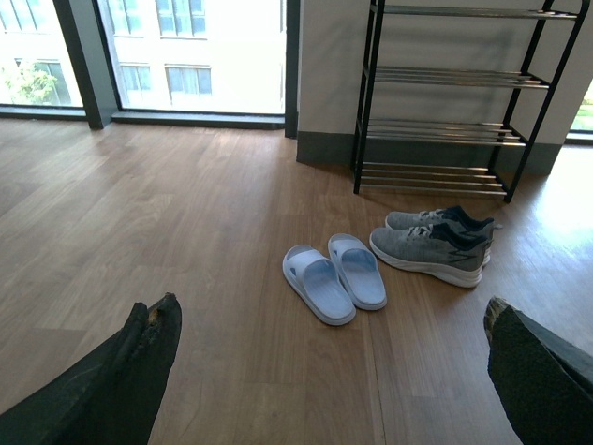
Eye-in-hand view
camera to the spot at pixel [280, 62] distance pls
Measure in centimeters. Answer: 176.7 cm.
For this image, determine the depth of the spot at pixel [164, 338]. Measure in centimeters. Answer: 8.7 cm.
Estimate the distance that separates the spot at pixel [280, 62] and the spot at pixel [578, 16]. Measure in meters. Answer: 1.166 m.
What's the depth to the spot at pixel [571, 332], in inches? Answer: 28.2 in.
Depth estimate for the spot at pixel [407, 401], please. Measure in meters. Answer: 0.601 m.
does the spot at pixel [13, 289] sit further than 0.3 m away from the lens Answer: Yep.
